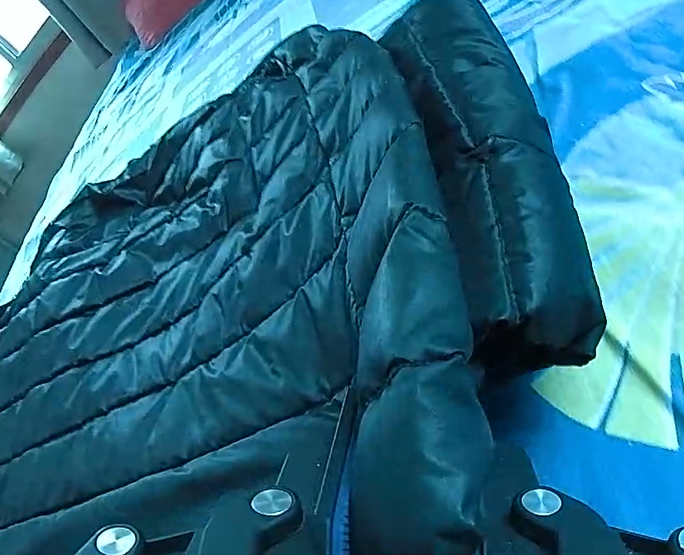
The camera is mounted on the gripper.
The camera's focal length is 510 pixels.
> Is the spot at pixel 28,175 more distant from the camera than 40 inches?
Yes.
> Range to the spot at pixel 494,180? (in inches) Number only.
5.1
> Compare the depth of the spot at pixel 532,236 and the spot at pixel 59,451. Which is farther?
spot at pixel 59,451
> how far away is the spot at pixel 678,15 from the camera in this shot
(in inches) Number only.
6.7
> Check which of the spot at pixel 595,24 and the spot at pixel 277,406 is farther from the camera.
spot at pixel 595,24
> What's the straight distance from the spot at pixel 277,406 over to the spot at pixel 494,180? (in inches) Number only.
3.8
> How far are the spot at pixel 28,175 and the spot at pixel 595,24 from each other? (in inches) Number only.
104.0
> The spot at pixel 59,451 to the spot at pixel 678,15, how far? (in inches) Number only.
13.6
